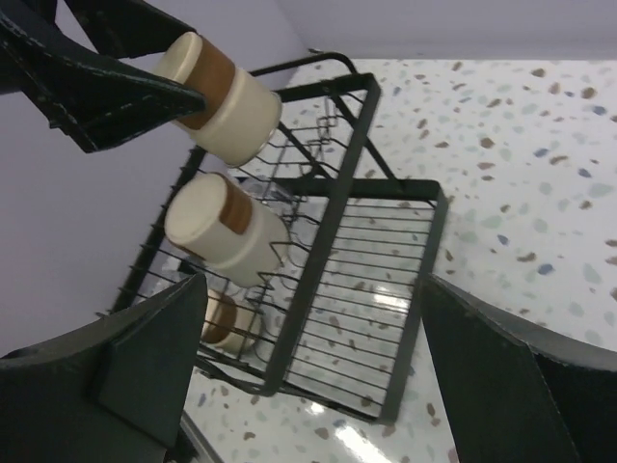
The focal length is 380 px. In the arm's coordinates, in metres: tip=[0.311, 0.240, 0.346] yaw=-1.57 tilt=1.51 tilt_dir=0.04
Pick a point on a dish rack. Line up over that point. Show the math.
Dish rack: pixel (337, 309)
Spot straight below the gripper: (488, 417)
Gap right in the image ≈ -0.160 m
Gap up in the image ≈ 0.151 m
Image right, in the arm's axes = (cos(yaw), sin(yaw)) = (cos(-1.57), sin(-1.57)) = (0.001, -1.000)
Image up, in the arm's axes = (-sin(yaw), cos(yaw)) = (1.000, 0.001)
Move = gap right × image right + gap up × image up = -0.160 × (0.001, -1.000) + 0.151 × (1.000, 0.001) = (0.151, 0.160) m
New position = tip + move = (0.311, 0.240) + (0.151, 0.160) = (0.462, 0.400) m
Distance to move = √(0.151² + 0.160²) = 0.220 m
Lined up to begin with (within 0.02 m)? 0.220 ≥ 0.02, so no
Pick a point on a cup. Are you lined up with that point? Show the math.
Cup: pixel (238, 121)
Spot straight below the gripper: (488, 417)
Gap right in the image ≈ -0.077 m
Gap up in the image ≈ 0.166 m
Image right, in the arm's axes = (cos(yaw), sin(yaw)) = (cos(-1.57), sin(-1.57)) = (0.001, -1.000)
Image up, in the arm's axes = (-sin(yaw), cos(yaw)) = (1.000, 0.001)
Move = gap right × image right + gap up × image up = -0.077 × (0.001, -1.000) + 0.166 × (1.000, 0.001) = (0.166, 0.077) m
New position = tip + move = (0.311, 0.240) + (0.166, 0.077) = (0.477, 0.317) m
Distance to move = √(0.166² + 0.077²) = 0.183 m
Lined up (within 0.02 m)? 0.183 ≥ 0.02, so no
